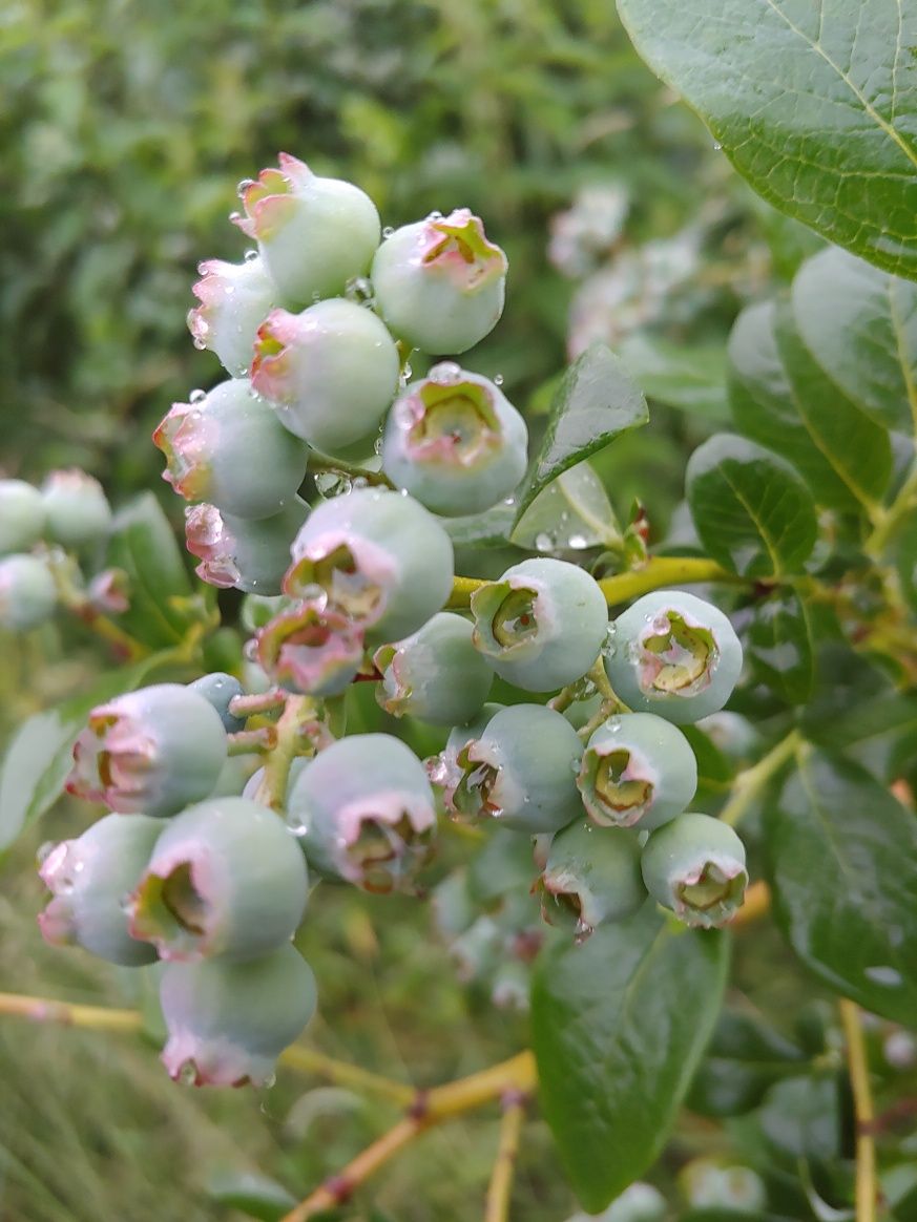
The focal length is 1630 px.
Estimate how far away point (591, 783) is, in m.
0.118
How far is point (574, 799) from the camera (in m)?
0.121
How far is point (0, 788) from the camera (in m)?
0.184
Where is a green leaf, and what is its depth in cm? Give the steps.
Position in the image: (623, 1043)
Edge pixels: (583, 1204), (654, 906)
Size in the image = √((654 − 583)² + (1204 − 906)²) = 306 px
Real size ≈ 2.9 cm
Distance = focal length × real size ÷ size in the image = 1630 × 2.9 ÷ 306 = 15.4 cm
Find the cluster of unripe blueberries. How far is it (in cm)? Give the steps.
Position in the image: (378, 633)
Edge pixels: (261, 1080), (371, 208)
Size in the image = √((371 − 261)² + (1080 − 208)²) = 879 px
Real size ≈ 6.1 cm
Distance = focal length × real size ÷ size in the image = 1630 × 6.1 ÷ 879 = 11.3 cm
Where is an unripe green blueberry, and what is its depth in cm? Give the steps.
Position in the image: (221, 884)
Edge pixels: (133, 935), (293, 840)
Size in the image = √((293 − 133)² + (935 − 840)²) = 186 px
Real size ≈ 1.2 cm
Distance = focal length × real size ÷ size in the image = 1630 × 1.2 ÷ 186 = 10.5 cm
